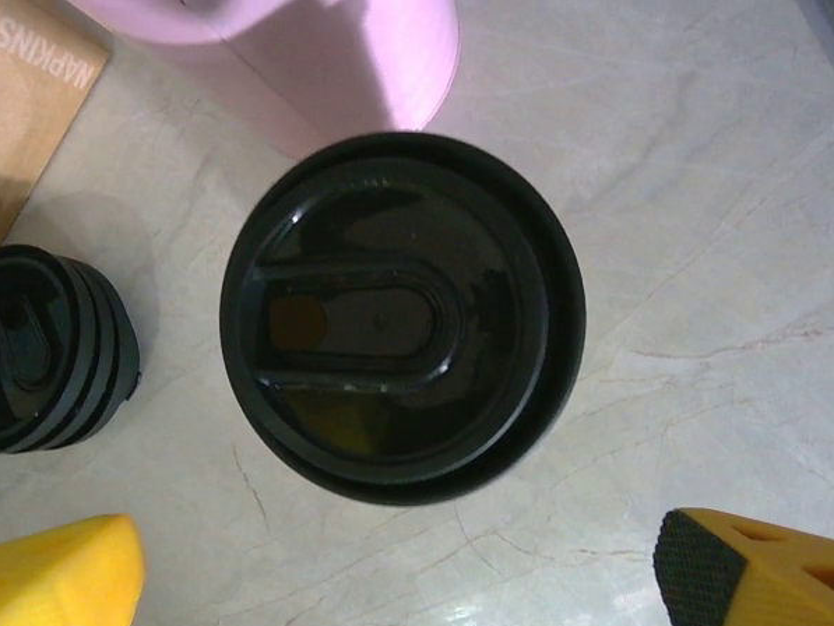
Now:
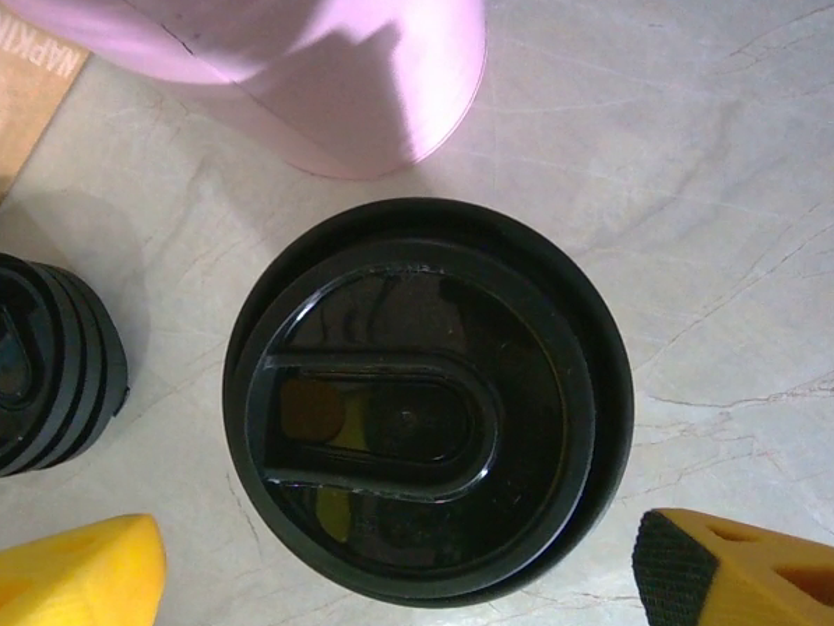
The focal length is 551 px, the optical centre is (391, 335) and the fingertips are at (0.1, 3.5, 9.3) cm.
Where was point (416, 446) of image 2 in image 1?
[388, 345]
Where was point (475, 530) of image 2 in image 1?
[444, 417]
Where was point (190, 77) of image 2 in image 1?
[186, 38]
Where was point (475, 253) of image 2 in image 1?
[434, 167]
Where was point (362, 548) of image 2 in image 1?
[345, 443]
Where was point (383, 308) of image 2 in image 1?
[355, 220]
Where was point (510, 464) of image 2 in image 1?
[471, 353]
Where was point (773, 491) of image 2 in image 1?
[756, 437]
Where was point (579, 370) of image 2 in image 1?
[526, 261]
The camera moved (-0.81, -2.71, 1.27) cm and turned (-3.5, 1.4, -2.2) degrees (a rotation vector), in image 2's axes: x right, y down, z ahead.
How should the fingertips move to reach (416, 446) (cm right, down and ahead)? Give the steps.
Same point in image 1: (388, 345)
Lens distortion: small
Without the rotation = (388, 345) rotated by (3.5, -1.4, 2.2) degrees = (375, 311)
Shift in y = 311 - 446 = -135 px
Pixels from centre = 311 - 335 = -24 px
Depth = (focal length × move down - pixels from centre × move ahead) / shift = (551 × (-2.71) - (-24) × 1.27) / (-135) = (-1493.21 - (-30.48)) / (-135) = -1462.73 / (-135) = 10.8 cm
Right of the camera = (x - centre x) × depth / focal length = (416 - 391) × 10.8 / 551 = 0.5 cm
Down from the camera = (y - centre y) × depth / focal length = (446 - 335) × 10.8 / 551 = 2.2 cm
Offset = (right, down, depth) - fingertips = (0.5, 2.2, 10.8) - (0.1, 3.5, 9.3) = (0.4, -1.3, 1.5) cm
Would closing now pinch that exact spot? no
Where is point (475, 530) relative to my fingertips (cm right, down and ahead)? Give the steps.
Same point in image 1: (444, 417)
Lens distortion: small
Without the rotation = (444, 417) rotated by (3.5, -1.4, 2.2) degrees = (428, 384)
Shift in y = 384 - 530 = -146 px
Pixels from centre = 384 - 335 = 49 px
Depth = (focal length × move down - pixels from centre × move ahead) / shift = (551 × (-2.71) - 49 × 1.27) / (-146) = (-1493.21 - 62.23) / (-146) = -1555.44 / (-146) = 10.7 cm
Right of the camera = (x - centre x) × depth / focal length = (475 - 391) × 10.7 / 551 = 1.6 cm
Down from the camera = (y - centre y) × depth / focal length = (530 - 335) × 10.7 / 551 = 3.8 cm
Offset = (right, down, depth) - fingertips = (1.6, 3.8, 10.7) - (0.1, 3.5, 9.3) = (1.5, 0.3, 1.4) cm
Would closing now pinch that exact spot? maybe
